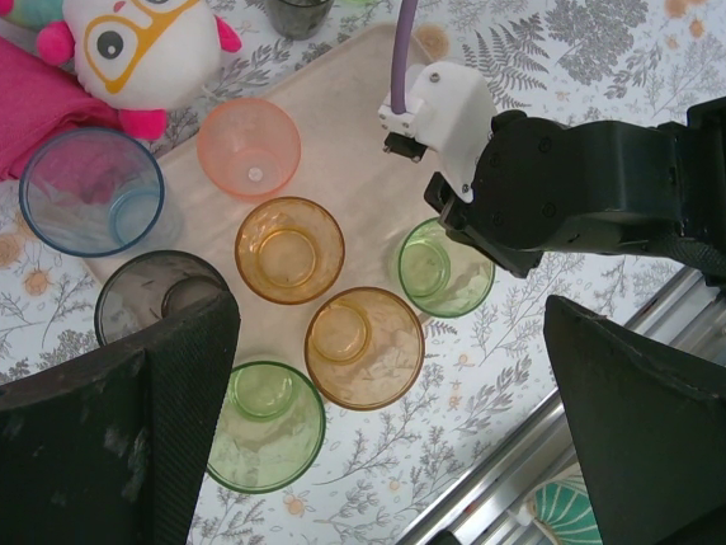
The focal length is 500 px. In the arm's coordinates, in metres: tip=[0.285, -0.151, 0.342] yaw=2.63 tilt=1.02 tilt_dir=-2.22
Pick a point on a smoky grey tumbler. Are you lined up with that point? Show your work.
Smoky grey tumbler: at (161, 301)
Where the gripper would land if it went straight down: (331, 305)
Gap right in the image ≈ -0.136 m
Gap up in the image ≈ 0.004 m
Image right, in the arm's axes = (cos(yaw), sin(yaw)) = (cos(2.63), sin(2.63)) = (-0.872, 0.490)
Image up, in the arm's axes = (-sin(yaw), cos(yaw)) = (-0.490, -0.872)
Move = gap right · image right + gap up · image up = -0.136 · (-0.872, 0.490) + 0.004 · (-0.490, -0.872) = (0.117, -0.070) m
New position = tip + move = (0.285, -0.151) + (0.117, -0.070) = (0.402, -0.221) m
Distance to move = √(0.117² + (-0.070)²) = 0.136 m
Lined up (within 0.02 m)? 0.136 ≥ 0.02, so no
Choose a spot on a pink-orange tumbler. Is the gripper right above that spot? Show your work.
Pink-orange tumbler: at (248, 145)
Where the gripper would land if it went straight down: (331, 305)
Gap right in the image ≈ -0.068 m
Gap up in the image ≈ 0.148 m
Image right, in the arm's axes = (cos(yaw), sin(yaw)) = (cos(2.63), sin(2.63)) = (-0.872, 0.490)
Image up, in the arm's axes = (-sin(yaw), cos(yaw)) = (-0.490, -0.872)
Move = gap right · image right + gap up · image up = -0.068 · (-0.872, 0.490) + 0.148 · (-0.490, -0.872) = (-0.013, -0.162) m
New position = tip + move = (0.285, -0.151) + (-0.013, -0.162) = (0.272, -0.313) m
Distance to move = √((-0.013)² + (-0.162)²) = 0.163 m
Lined up (within 0.02 m)? 0.163 ≥ 0.02, so no
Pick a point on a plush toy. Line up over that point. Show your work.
Plush toy: at (142, 43)
Where the gripper would land if it went straight down: (331, 305)
Gap right in the image ≈ -0.145 m
Gap up in the image ≈ 0.201 m
Image right, in the arm's axes = (cos(yaw), sin(yaw)) = (cos(2.63), sin(2.63)) = (-0.872, 0.490)
Image up, in the arm's axes = (-sin(yaw), cos(yaw)) = (-0.490, -0.872)
Move = gap right · image right + gap up · image up = -0.145 · (-0.872, 0.490) + 0.201 · (-0.490, -0.872) = (0.028, -0.246) m
New position = tip + move = (0.285, -0.151) + (0.028, -0.246) = (0.313, -0.397) m
Distance to move = √(0.028² + (-0.246)²) = 0.248 m
Lined up before the move (within 0.02 m)? 0.248 ≥ 0.02, so no
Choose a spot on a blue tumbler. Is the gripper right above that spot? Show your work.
Blue tumbler: at (92, 189)
Where the gripper would land if it went straight down: (331, 305)
Gap right in the image ≈ -0.187 m
Gap up in the image ≈ 0.092 m
Image right, in the arm's axes = (cos(yaw), sin(yaw)) = (cos(2.63), sin(2.63)) = (-0.872, 0.490)
Image up, in the arm's axes = (-sin(yaw), cos(yaw)) = (-0.490, -0.872)
Move = gap right · image right + gap up · image up = -0.187 · (-0.872, 0.490) + 0.092 · (-0.490, -0.872) = (0.118, -0.172) m
New position = tip + move = (0.285, -0.151) + (0.118, -0.172) = (0.403, -0.323) m
Distance to move = √(0.118² + (-0.172)²) = 0.209 m
Lined up (within 0.02 m)? 0.209 ≥ 0.02, so no
